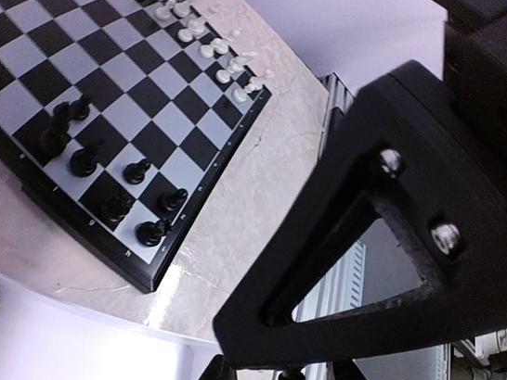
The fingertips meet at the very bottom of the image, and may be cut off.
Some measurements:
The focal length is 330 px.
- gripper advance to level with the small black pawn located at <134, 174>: 13.7 cm.
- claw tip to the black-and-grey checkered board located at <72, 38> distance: 27.0 cm.
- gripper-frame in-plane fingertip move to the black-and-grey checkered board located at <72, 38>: Left: 16.4 cm / up: 11.8 cm.
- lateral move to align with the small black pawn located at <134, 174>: Left: 9.9 cm.
